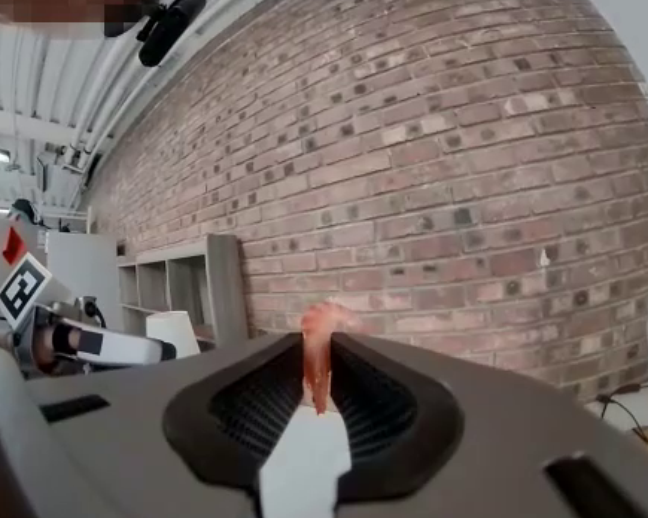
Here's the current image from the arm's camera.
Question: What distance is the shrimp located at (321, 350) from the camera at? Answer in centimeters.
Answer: 11.2 centimeters

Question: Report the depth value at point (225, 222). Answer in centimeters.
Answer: 80.2 centimeters

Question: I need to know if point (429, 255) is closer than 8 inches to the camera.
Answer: no

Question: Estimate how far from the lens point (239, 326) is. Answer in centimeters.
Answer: 72.2 centimeters

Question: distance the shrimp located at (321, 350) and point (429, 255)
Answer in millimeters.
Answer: 468 millimeters

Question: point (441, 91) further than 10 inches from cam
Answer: yes

